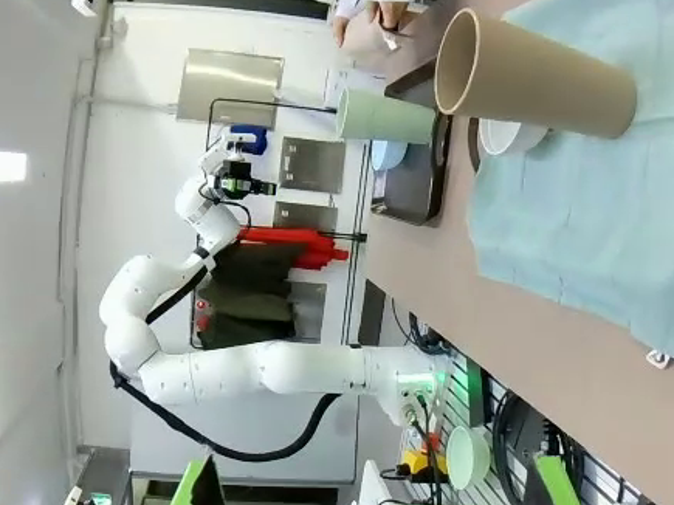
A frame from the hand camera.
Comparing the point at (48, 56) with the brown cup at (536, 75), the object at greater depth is the point at (48, 56).
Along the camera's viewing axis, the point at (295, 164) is 4.45 m out.
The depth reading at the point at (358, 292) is 4.69 m.
